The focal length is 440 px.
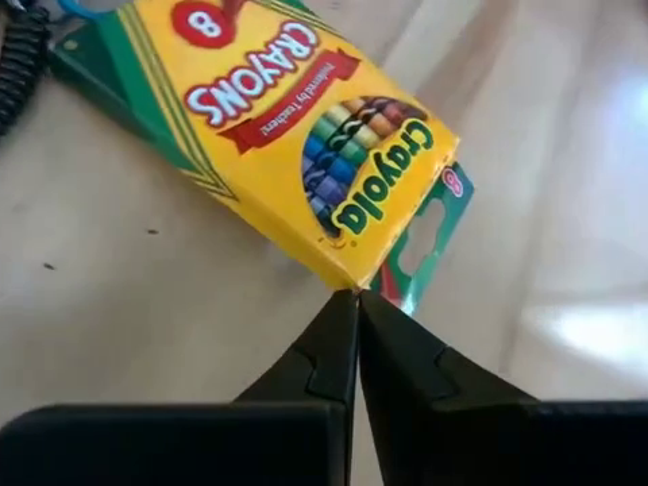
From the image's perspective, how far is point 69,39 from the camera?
10.9cm

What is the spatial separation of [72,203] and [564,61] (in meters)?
0.24

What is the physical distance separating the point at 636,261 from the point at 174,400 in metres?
0.22

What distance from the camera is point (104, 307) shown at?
10.6 cm

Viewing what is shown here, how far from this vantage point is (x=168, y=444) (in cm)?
3.4

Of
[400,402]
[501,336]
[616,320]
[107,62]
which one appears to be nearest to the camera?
[400,402]

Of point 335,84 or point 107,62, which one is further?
point 335,84

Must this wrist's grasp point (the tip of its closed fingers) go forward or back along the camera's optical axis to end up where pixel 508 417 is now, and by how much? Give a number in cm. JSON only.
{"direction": "back", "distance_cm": 6.8}

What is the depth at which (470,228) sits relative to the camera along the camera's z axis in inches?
6.63

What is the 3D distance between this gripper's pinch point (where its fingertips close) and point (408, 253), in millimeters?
30

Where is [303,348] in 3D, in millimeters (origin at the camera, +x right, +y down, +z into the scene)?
(-4, 18, 74)

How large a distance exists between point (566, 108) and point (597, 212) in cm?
5.4

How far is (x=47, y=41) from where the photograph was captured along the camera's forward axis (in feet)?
0.36

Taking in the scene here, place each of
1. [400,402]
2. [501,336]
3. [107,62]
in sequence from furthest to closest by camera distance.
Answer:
[501,336] → [107,62] → [400,402]

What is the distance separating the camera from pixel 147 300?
0.11m

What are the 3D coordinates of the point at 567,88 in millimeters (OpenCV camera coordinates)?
(125, -79, 223)

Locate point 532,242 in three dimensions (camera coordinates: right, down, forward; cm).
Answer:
(8.7, 0.0, 18.3)

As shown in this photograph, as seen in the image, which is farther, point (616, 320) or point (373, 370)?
point (616, 320)

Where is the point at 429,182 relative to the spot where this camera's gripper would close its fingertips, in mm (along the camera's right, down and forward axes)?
(22, -36, 24)

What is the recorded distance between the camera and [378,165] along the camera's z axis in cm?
12.8

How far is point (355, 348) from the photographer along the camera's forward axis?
0.08m

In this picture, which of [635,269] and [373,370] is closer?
[373,370]

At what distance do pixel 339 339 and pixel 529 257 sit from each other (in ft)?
0.43

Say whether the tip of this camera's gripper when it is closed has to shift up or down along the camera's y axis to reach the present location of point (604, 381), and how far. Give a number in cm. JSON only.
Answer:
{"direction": "down", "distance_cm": 4.1}

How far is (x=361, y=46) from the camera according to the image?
0.16 m

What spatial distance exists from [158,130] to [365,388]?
80 mm

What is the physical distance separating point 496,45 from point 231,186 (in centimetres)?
15.8
